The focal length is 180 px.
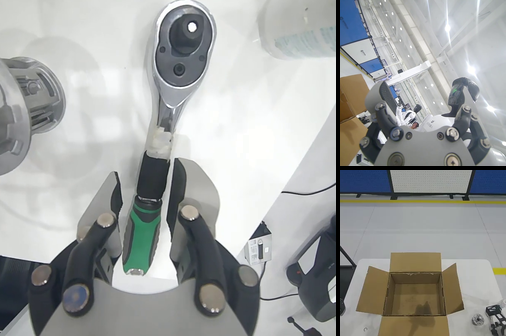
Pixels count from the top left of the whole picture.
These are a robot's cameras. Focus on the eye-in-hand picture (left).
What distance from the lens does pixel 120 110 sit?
115 mm

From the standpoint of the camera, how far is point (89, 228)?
8.0 cm

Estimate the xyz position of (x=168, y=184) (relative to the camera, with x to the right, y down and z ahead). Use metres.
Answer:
(-0.001, 0.016, 0.146)

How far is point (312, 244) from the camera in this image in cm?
107.0

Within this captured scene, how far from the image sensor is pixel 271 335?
1.614 m

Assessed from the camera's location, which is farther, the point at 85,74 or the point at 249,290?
the point at 85,74

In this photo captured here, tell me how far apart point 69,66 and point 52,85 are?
0.015 meters

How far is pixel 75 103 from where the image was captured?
0.363 ft

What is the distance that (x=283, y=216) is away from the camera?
0.978 m

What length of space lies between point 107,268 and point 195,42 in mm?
110

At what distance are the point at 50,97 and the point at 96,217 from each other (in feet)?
0.239

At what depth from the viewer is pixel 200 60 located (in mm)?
90

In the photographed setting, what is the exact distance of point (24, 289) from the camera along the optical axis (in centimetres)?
54.0

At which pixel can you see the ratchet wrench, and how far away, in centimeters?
(180, 49), 8.6 centimeters

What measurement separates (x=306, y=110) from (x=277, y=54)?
0.160 ft

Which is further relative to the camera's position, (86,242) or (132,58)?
(132,58)

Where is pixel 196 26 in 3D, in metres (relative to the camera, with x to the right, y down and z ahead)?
(0.013, -0.062, 0.079)

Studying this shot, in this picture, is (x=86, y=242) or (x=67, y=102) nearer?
(x=86, y=242)
